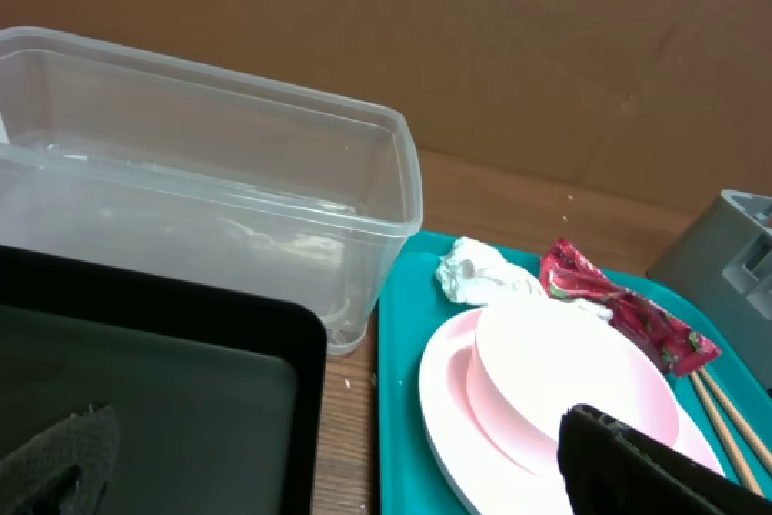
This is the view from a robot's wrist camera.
How far are the gripper fingertips from the small pale pink round bowl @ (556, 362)?
A: 588 millimetres
B: 269 millimetres
C: 1287 millimetres
D: 123 millimetres
B
How far must the fingertips go to be at the red wrapper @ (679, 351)?
A: 209 millimetres
B: 335 millimetres
B
